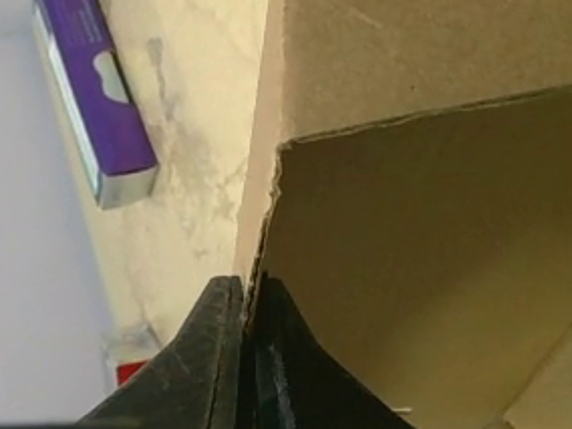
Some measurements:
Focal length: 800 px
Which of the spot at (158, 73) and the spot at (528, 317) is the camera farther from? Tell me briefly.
The spot at (158, 73), I'd say.

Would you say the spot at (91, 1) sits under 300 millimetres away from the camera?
No

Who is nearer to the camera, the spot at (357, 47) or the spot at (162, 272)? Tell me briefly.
Looks like the spot at (357, 47).

